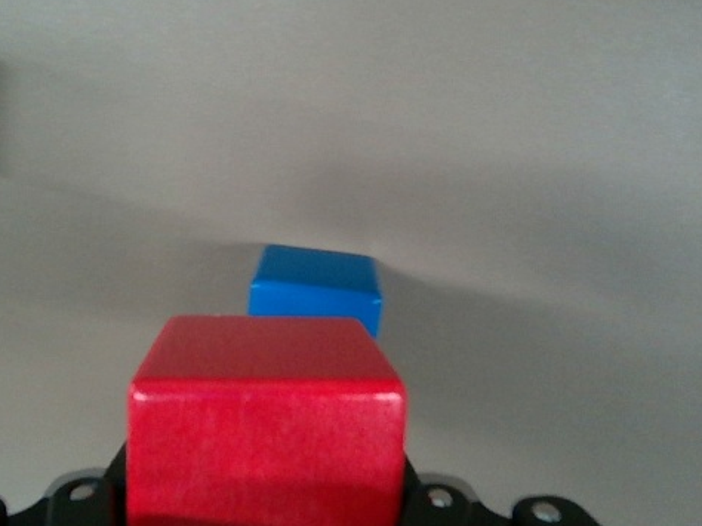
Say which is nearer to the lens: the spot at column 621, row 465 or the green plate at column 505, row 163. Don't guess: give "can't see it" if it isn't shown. can't see it
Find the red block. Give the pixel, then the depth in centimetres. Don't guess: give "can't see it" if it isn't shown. column 265, row 440, 10.6 cm
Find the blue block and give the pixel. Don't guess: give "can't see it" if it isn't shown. column 316, row 291
